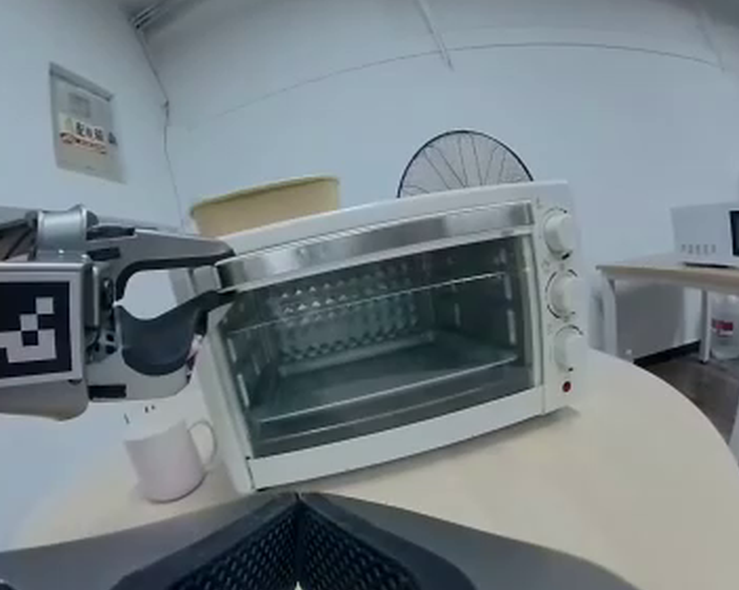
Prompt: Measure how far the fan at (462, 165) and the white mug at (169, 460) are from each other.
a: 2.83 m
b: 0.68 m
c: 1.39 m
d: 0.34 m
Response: c

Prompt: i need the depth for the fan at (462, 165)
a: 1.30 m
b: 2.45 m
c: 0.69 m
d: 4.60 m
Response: a

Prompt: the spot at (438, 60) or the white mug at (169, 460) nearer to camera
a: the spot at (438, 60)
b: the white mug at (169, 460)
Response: b

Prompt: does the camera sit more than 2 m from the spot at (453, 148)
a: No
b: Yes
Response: a

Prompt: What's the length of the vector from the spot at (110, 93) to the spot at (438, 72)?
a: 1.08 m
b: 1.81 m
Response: b

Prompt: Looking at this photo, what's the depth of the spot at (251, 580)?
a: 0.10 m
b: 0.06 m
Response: b

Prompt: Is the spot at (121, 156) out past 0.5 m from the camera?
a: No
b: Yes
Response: b

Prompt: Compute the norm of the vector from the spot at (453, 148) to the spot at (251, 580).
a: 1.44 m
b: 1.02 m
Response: a

